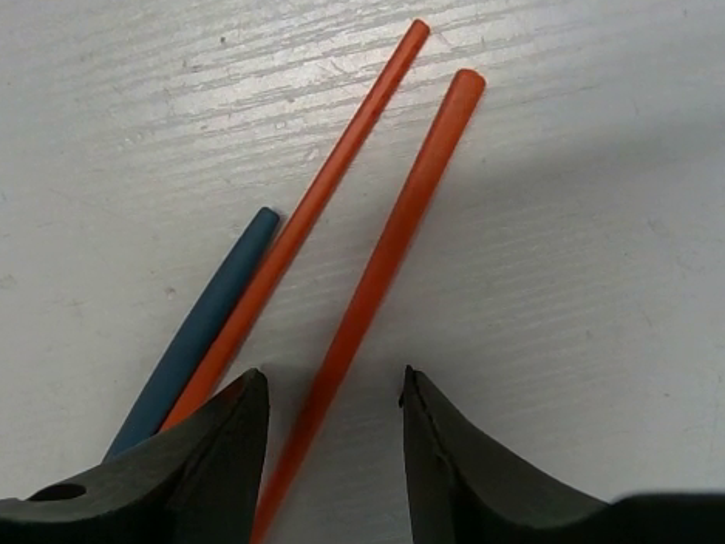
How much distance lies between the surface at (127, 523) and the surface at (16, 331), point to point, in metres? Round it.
0.11 metres
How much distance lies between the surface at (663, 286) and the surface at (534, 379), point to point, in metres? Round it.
0.04 metres
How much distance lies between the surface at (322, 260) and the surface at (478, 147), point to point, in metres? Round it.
0.04 metres
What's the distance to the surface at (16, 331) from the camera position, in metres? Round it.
0.15 metres
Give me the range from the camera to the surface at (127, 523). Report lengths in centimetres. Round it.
6 centimetres
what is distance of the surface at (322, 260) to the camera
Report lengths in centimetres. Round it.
14 centimetres
